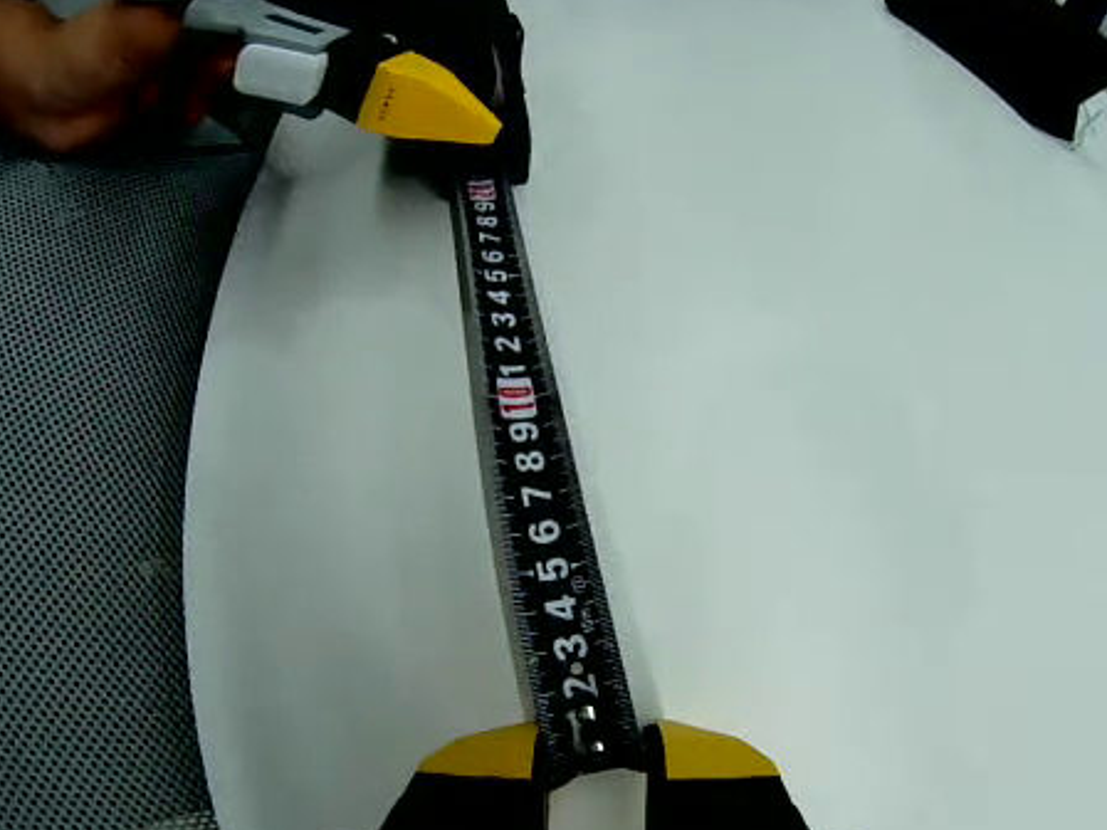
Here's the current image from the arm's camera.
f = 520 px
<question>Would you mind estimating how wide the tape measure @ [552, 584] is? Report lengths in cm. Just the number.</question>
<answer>2.2</answer>
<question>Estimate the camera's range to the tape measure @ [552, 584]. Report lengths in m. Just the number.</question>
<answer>0.118</answer>
